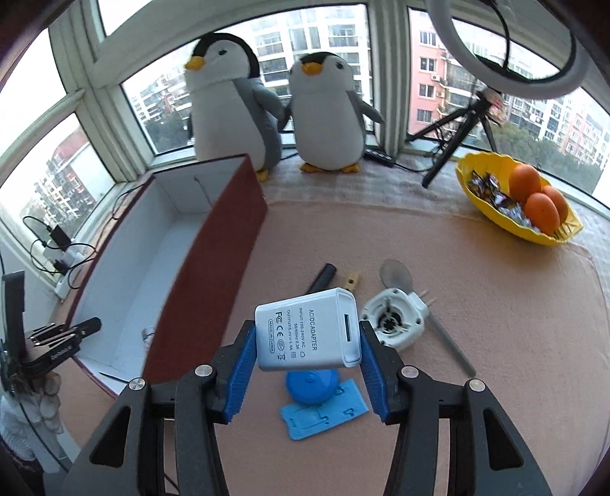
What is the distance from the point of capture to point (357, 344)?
0.336 ft

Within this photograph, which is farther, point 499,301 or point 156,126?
point 156,126

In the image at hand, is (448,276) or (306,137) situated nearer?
(448,276)

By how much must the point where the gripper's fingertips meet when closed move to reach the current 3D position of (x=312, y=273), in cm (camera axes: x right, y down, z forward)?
(0.7, -2.6, 15.5)

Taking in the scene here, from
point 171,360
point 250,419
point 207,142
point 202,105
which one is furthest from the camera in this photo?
point 207,142

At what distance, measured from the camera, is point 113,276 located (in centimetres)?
25.7

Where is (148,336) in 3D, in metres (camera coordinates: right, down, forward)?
(-0.207, 0.094, 0.249)

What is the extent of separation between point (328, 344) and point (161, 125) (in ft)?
2.347

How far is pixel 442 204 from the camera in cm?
32.1

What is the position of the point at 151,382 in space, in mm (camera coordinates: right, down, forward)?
(-119, 90, 136)

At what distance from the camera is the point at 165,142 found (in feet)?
1.772

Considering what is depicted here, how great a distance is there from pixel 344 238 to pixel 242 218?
0.134 metres

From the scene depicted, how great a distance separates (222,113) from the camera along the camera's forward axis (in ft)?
1.044

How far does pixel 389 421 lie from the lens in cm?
6.2

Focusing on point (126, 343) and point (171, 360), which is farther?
point (126, 343)

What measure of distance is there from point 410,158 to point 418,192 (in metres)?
0.107

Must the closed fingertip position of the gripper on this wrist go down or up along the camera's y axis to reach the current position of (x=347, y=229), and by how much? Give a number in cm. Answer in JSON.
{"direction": "up", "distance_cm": 8.5}

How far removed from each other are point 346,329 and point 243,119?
37.8 cm

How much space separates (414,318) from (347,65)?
1.156 feet

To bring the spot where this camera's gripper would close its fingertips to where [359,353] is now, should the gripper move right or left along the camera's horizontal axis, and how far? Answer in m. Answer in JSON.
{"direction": "right", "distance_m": 0.023}

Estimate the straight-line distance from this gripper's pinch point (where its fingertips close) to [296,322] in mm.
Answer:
24

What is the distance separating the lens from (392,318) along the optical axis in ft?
0.650

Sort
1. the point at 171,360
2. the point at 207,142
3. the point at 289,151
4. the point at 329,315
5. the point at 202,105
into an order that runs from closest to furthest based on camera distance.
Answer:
1. the point at 329,315
2. the point at 171,360
3. the point at 202,105
4. the point at 207,142
5. the point at 289,151

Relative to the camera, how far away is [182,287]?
0.181 metres

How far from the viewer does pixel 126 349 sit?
25.1 centimetres

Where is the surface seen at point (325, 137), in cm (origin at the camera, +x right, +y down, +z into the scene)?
(3.0, -20.5, 34.0)

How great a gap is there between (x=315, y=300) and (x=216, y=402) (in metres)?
0.063
